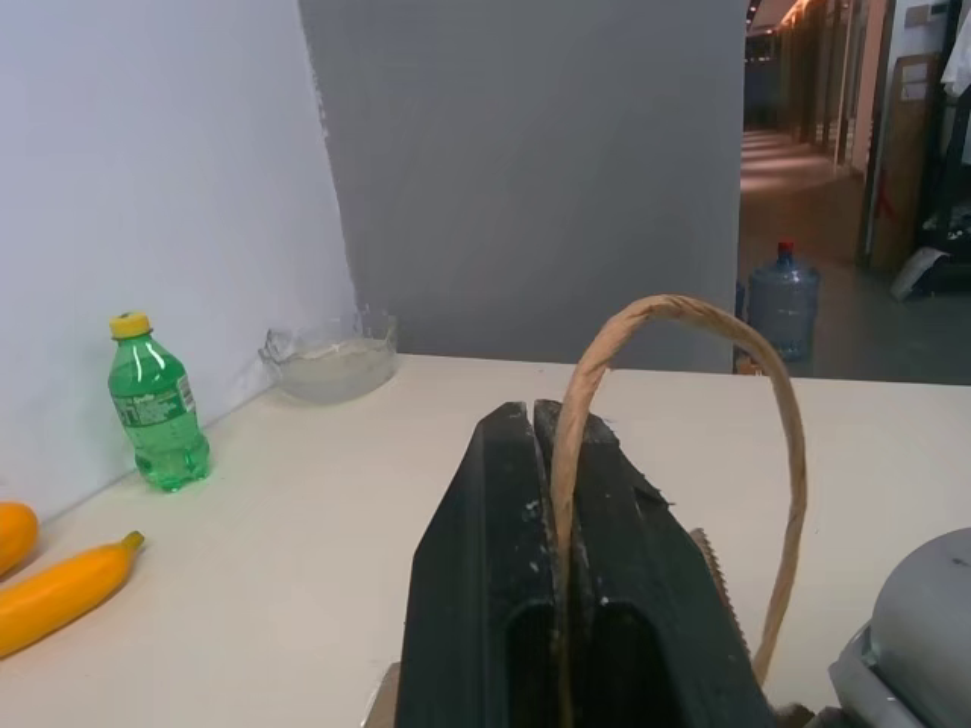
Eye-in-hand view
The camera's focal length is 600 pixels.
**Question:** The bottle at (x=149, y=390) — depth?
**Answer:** 0.500 meters.

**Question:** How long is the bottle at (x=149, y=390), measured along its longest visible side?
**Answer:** About 0.162 meters, I think.

